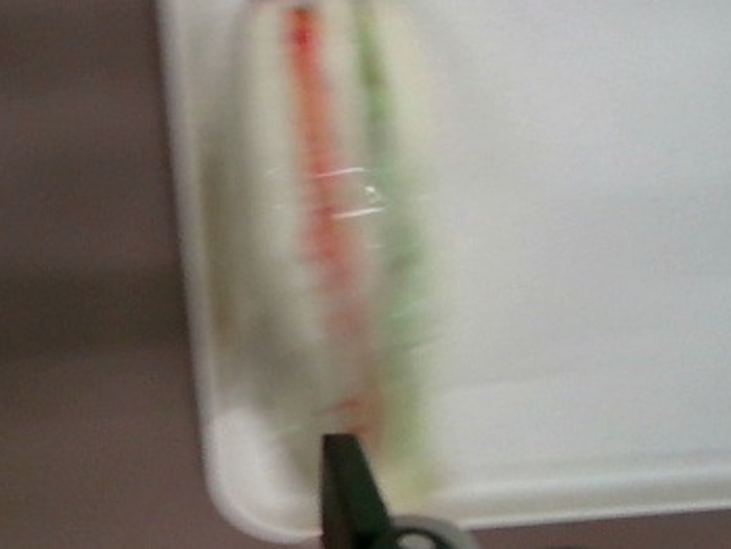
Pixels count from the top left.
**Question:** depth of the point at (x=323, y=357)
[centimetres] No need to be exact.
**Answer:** 25 centimetres

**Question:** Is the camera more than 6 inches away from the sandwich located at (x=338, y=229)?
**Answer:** yes

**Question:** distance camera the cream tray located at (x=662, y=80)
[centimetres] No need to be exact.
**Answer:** 28 centimetres

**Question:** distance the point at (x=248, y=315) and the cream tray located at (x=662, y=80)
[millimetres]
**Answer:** 159 millimetres

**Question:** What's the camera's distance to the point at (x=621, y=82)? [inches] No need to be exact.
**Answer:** 11 inches

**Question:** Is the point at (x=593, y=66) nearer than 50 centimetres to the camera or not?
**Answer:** yes

